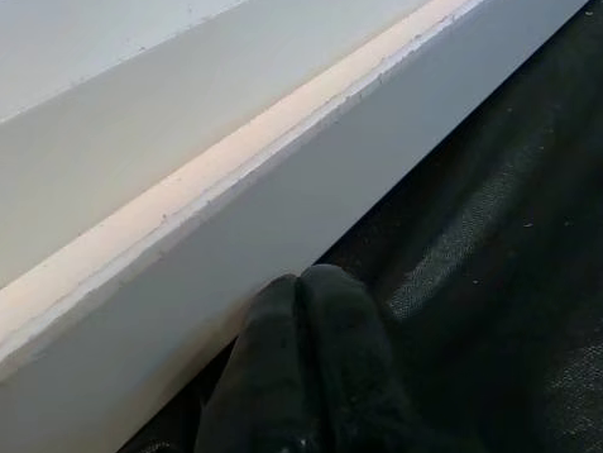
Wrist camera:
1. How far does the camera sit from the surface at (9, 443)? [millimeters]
62 mm
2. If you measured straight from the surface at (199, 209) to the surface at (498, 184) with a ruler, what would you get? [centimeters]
8 cm
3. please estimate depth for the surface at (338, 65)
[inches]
4 in
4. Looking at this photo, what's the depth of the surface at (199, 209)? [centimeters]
7 cm
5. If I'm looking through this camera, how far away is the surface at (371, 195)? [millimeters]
115 mm
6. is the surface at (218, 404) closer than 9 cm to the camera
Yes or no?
yes
